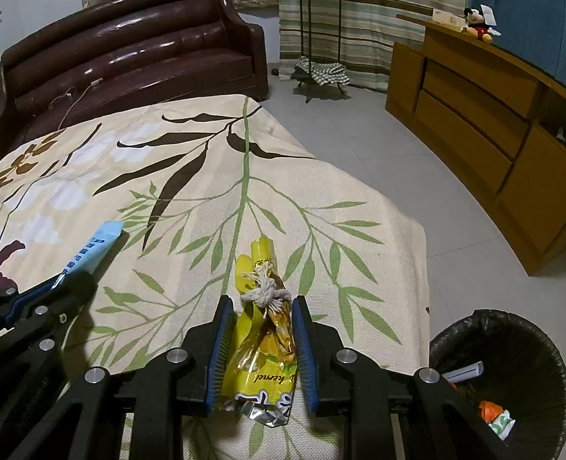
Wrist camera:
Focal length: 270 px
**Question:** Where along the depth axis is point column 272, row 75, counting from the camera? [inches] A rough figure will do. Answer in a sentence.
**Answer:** The range from the camera to point column 272, row 75 is 82 in.

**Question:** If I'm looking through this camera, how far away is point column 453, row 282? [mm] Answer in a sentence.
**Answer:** From the lens, point column 453, row 282 is about 795 mm away.

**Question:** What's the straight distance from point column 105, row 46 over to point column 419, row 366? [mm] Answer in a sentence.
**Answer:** As the crow flies, point column 105, row 46 to point column 419, row 366 is 2240 mm.

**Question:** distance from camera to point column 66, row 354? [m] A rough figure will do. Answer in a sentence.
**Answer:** The depth of point column 66, row 354 is 0.10 m.

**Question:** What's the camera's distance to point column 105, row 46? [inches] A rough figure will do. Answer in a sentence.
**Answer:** Relative to the camera, point column 105, row 46 sits at a depth of 52 in.

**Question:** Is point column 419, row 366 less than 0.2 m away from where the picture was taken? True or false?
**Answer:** true

